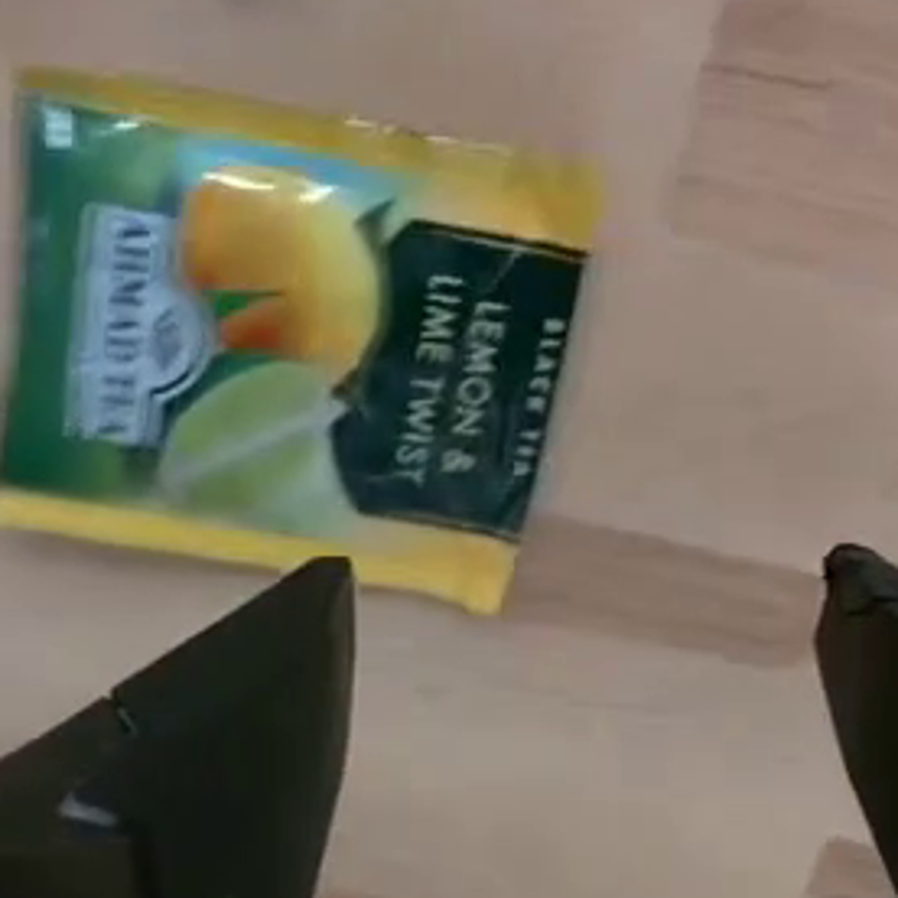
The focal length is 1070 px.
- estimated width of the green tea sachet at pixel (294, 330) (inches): 3.0
